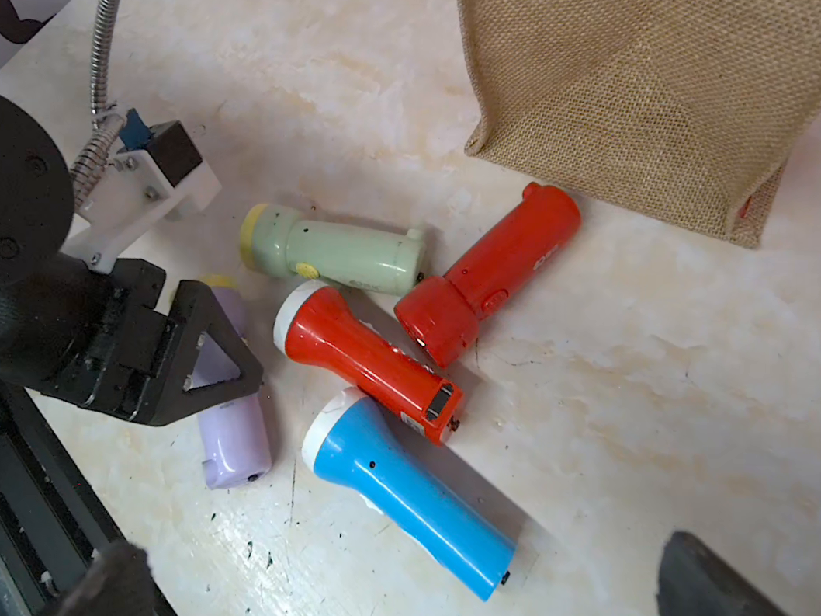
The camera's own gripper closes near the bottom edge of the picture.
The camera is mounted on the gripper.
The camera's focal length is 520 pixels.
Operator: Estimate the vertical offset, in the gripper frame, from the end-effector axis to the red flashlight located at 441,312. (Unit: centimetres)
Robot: down: 6.2
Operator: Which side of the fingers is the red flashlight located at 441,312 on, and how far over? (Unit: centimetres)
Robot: right: 1.9
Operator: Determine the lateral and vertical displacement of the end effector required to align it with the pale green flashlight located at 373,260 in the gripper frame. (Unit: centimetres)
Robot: left: 2.1, down: 5.0
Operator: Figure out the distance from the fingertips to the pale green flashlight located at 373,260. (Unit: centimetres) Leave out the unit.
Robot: 23.7
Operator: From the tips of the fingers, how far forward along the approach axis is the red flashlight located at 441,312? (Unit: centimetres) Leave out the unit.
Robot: 19.2
